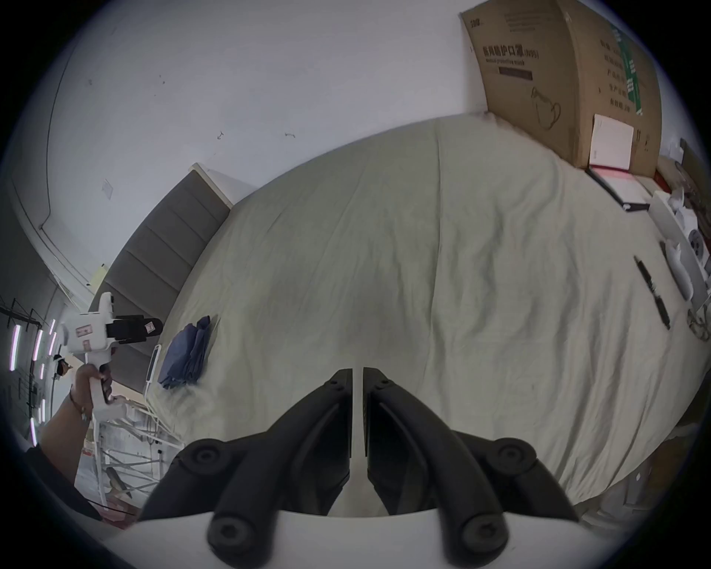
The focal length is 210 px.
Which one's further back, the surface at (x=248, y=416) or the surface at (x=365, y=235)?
the surface at (x=365, y=235)

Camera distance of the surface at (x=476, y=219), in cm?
30.7 centimeters

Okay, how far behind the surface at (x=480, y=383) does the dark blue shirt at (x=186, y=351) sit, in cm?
19.6 centimeters

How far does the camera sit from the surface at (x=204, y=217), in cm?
92.2 centimeters

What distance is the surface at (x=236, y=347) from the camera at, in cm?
37.0 centimeters

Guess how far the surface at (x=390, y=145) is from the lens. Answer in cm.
62.8 centimeters

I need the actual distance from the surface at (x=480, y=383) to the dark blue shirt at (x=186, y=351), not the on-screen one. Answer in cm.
57.9 centimeters

